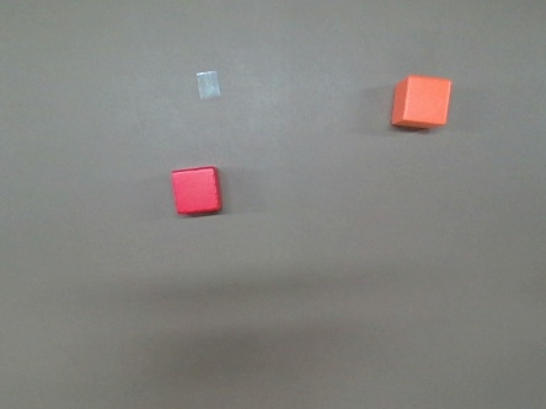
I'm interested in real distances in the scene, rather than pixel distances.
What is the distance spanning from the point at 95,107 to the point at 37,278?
22.4 centimetres

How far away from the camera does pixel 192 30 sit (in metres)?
0.570

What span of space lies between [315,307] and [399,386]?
0.157 meters

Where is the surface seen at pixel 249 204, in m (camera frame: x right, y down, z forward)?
(-0.030, 0.001, 0.589)

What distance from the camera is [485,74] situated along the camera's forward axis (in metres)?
0.589

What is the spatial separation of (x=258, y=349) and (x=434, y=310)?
9.14 inches

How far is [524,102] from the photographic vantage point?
1.948 ft

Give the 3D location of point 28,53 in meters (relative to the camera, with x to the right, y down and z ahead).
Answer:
(-0.286, -0.176, 0.564)

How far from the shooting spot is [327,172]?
590 mm

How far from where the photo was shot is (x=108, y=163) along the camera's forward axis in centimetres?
57.8

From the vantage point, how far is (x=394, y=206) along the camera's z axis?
59.7 centimetres

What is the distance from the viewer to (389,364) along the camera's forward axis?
0.611m

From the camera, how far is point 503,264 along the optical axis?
60.8 centimetres

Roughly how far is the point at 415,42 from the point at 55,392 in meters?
0.628

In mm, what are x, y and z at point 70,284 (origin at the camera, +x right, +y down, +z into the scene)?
(-255, 101, 586)

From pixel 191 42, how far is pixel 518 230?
1.520 ft

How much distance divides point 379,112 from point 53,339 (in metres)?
0.498

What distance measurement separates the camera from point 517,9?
585 millimetres
